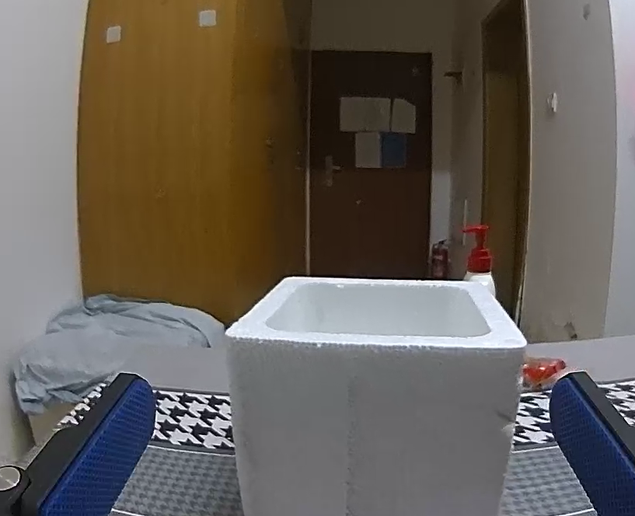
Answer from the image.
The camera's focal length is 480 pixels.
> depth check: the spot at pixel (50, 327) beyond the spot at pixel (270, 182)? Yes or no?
No
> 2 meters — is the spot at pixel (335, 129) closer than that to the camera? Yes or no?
No
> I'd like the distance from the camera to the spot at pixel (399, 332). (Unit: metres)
Roughly 0.42 meters
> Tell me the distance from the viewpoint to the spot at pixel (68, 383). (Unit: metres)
Roughly 1.14 meters
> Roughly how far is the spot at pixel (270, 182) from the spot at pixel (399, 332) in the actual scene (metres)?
Roughly 1.93 meters
